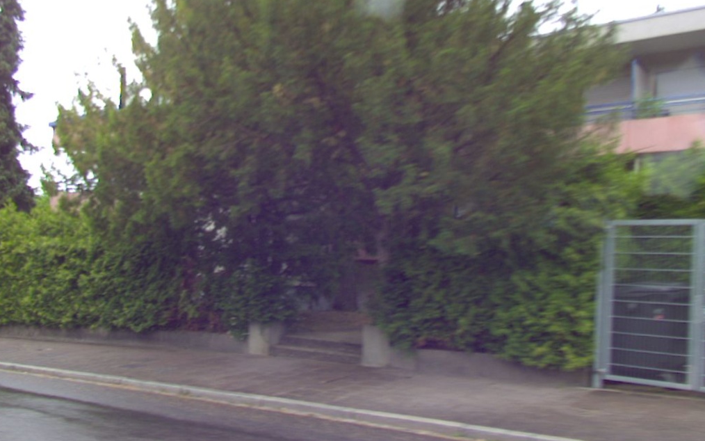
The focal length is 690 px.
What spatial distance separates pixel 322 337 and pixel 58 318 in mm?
7291

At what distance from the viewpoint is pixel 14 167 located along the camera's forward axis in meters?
24.2

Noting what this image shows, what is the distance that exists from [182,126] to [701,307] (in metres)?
7.48

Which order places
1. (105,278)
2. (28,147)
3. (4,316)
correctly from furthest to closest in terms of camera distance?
(28,147)
(4,316)
(105,278)

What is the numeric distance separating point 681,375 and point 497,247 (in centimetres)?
272

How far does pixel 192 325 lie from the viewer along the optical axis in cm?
1390

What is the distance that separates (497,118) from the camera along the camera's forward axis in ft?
28.3

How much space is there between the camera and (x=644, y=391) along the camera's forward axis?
351 inches

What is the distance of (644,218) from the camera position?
10515 mm

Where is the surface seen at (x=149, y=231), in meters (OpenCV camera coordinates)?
(-4.11, 0.22, 13.73)

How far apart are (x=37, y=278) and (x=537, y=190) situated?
1253 cm

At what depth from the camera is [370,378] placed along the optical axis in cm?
995

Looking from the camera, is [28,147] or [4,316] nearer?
[4,316]

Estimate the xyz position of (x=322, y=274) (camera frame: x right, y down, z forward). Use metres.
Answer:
(-0.60, 1.02, 13.49)

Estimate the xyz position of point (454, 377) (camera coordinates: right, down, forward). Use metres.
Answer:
(1.44, 2.20, 10.06)

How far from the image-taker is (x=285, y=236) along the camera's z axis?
12485 millimetres

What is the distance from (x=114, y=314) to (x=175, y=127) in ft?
22.1

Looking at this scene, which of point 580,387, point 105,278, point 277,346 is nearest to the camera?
point 580,387

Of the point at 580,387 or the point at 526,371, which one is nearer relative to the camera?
the point at 580,387

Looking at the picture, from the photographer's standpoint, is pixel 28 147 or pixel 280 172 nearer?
pixel 280 172

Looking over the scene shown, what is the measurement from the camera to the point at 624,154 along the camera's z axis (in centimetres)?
993

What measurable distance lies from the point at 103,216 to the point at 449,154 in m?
7.27

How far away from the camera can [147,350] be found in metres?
13.5
